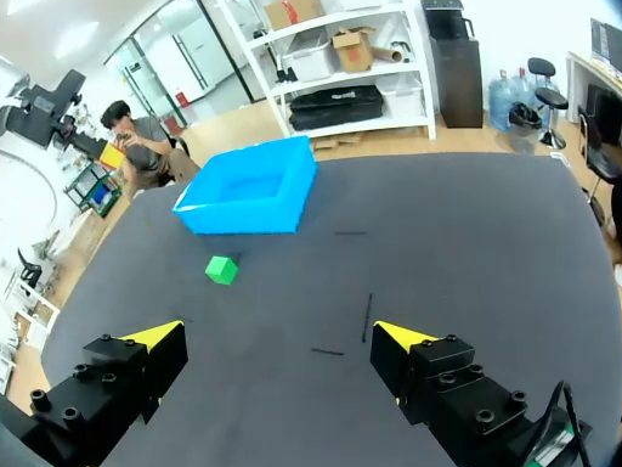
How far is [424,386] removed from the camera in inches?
2.51

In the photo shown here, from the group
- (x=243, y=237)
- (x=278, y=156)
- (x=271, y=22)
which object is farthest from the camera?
(x=271, y=22)

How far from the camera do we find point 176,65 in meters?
2.978

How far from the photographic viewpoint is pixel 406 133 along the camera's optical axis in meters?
1.728

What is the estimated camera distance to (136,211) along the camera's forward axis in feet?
2.182

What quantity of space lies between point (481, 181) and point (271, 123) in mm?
2583

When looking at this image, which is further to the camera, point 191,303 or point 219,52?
point 219,52

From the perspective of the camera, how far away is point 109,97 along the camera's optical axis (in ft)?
10.373

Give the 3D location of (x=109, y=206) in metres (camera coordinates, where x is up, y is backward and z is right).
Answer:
(0.444, -3.073, -3.081)

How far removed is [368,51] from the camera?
4.255 ft

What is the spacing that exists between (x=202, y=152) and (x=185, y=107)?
1676 mm

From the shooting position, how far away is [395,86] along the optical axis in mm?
1495

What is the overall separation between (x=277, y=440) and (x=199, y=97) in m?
4.377

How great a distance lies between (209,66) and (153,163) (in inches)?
100.46

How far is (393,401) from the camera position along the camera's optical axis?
0.646 ft

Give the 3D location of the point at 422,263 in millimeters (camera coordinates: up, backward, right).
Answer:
(-35, -287, 133)

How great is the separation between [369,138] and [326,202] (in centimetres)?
162.0

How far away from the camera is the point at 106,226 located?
105.15 inches

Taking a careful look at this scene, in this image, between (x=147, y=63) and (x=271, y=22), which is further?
(x=147, y=63)

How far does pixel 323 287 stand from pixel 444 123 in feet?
6.396

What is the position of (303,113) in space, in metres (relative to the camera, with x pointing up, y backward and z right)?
(0.913, -1.817, -0.046)

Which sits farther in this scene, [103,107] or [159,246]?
[103,107]

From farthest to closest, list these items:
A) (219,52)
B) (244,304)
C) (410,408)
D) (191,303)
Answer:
1. (219,52)
2. (191,303)
3. (244,304)
4. (410,408)
